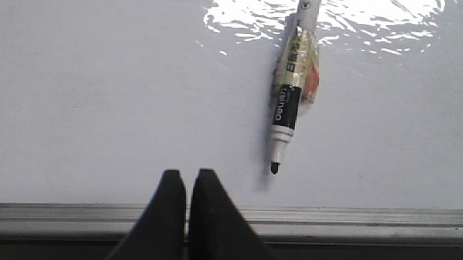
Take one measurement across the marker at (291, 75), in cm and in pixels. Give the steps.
True span ≈ 1.9 cm
Opposite edges: (276, 71), (305, 79)
Span in the image = √((305 − 276)² + (79 − 71)²) = 30 px
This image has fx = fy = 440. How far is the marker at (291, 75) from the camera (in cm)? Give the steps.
Depth = focal length × true span ÷ span in the image = 440 × 1.9 ÷ 30 = 27.9 cm
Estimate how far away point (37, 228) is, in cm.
27.0
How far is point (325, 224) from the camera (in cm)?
27.9
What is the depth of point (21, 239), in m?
0.268
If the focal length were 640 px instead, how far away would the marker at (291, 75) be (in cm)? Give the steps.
Depth = focal length × true span ÷ span in the image = 640 × 1.9 ÷ 30 = 40.5 cm
